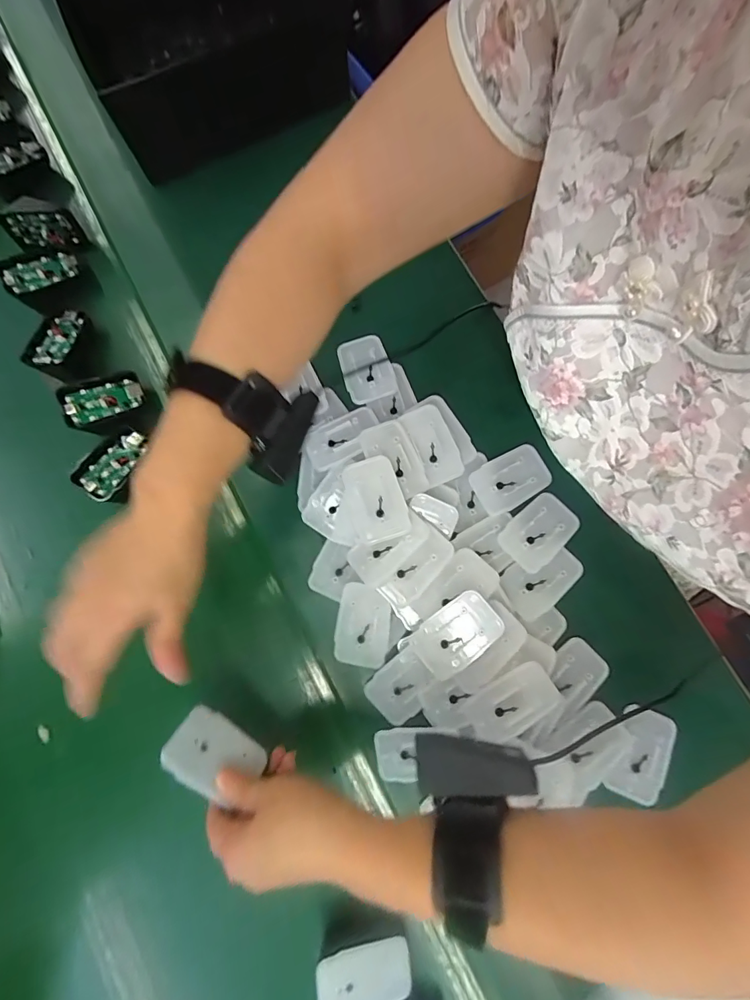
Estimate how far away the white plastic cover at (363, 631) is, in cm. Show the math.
Edges: (362, 583), (362, 667)
Physical size ≈ 7.2 cm
Size in pixels = 667 − 583 = 84 px
Focal length ≈ 430 px
Distance = focal length × physical size / size in pixels = 430 × 7.2 / 84 = 36.9 cm
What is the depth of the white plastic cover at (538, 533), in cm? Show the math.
Edges: (564, 504), (512, 560)
Physical size ≈ 6.5 cm
Size in pixels = √((564 − 512)² + (560 − 504)²) = 76 px
Distance = focal length × physical size / size in pixels = 430 × 6.5 / 76 = 36.8 cm
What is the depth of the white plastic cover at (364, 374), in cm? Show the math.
Edges: (356, 339), (376, 401)
Physical size ≈ 6.2 cm
Size in pixels = √((376 − 356)² + (401 − 339)²) = 65 px
Distance = focal length × physical size / size in pixels = 430 × 6.2 / 65 = 41.0 cm
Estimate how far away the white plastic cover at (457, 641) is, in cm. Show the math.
Edges: (422, 663), (491, 606)
Physical size ≈ 7.1 cm
Size in pixels = √((491 − 422)² + (663 − 606)²) = 89 px
Distance = focal length × physical size / size in pixels = 430 × 7.1 / 89 = 34.3 cm
